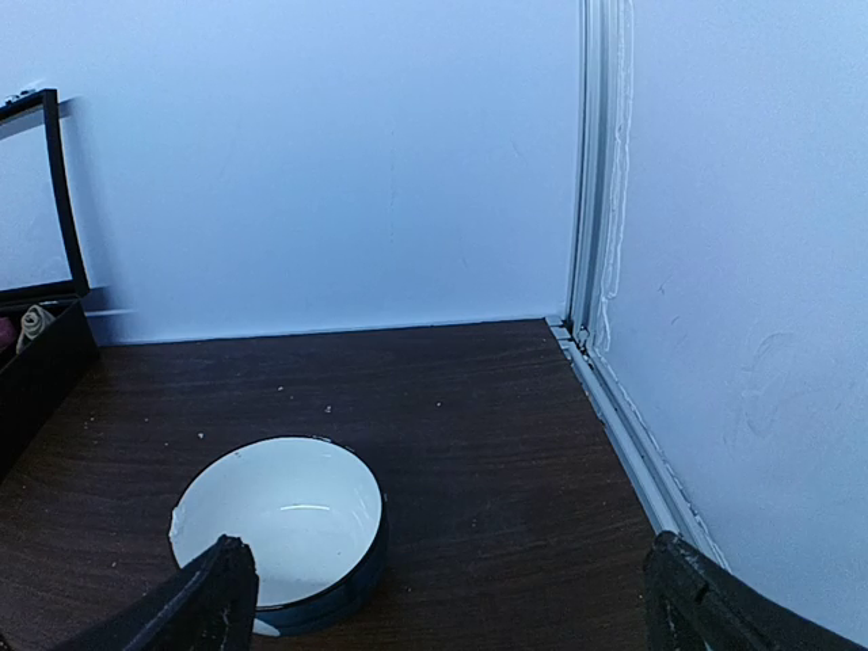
What is the remaining forward travel for the fingers to reach the white bowl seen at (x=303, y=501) (millimeters)? Just the number.
123
With respect to the gripper, is the white bowl located on the left or on the right?
left
